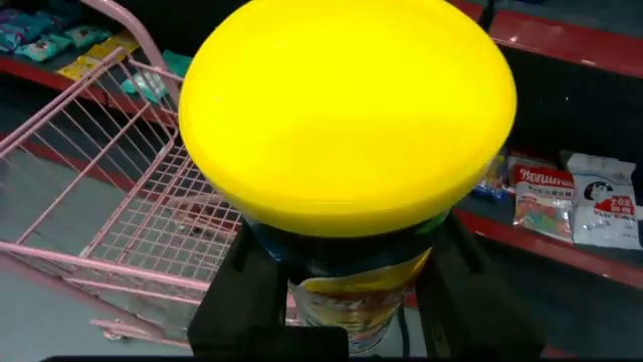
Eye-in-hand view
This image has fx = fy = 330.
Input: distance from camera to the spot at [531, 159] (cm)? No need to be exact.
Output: 80 centimetres.
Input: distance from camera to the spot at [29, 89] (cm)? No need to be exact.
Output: 129 centimetres.
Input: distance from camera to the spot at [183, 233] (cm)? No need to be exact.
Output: 107 centimetres.
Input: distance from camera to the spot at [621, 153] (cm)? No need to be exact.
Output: 81 centimetres.
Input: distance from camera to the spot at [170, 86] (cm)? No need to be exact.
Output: 60 centimetres.
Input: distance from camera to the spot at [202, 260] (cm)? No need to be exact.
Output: 107 centimetres.
